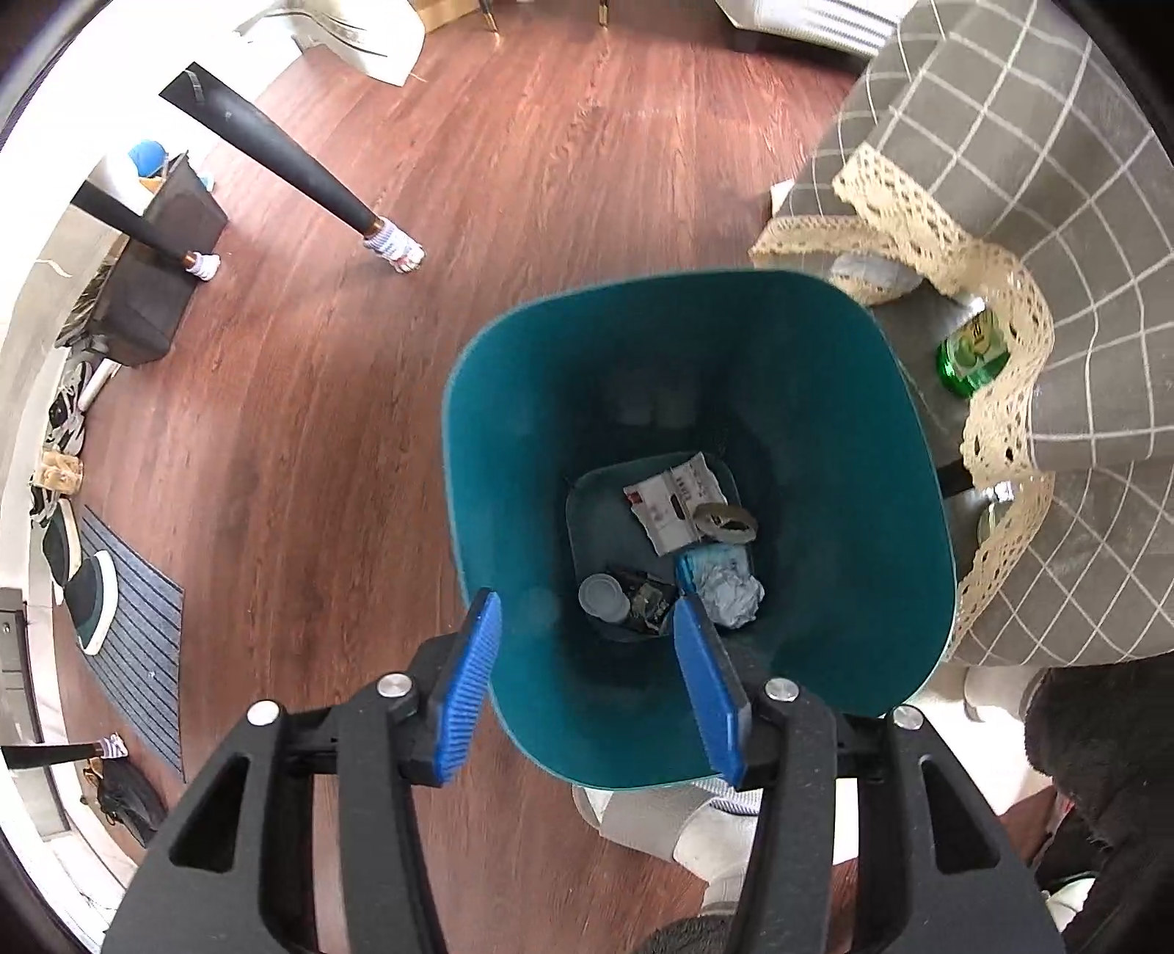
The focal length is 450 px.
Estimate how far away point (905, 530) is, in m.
0.195
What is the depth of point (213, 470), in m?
0.517
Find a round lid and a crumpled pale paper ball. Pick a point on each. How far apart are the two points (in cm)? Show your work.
Round lid: pixel (602, 596), depth ~ 42.3 cm
Crumpled pale paper ball: pixel (726, 595), depth ~ 39.0 cm
Gap in the image plane ~ 11.2 cm
Depth gap = 42.3 - 39.0 = 3.3 cm
Total distance = sqrt(gap in the image plane**2 + depth gap**2) = sqrt(11.2**2 + 3.3**2) = 11.7 cm
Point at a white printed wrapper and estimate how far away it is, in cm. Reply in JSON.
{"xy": [676, 500], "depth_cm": 44.5}
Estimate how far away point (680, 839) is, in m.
0.321
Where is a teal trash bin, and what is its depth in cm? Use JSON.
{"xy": [513, 456], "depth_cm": 27.4}
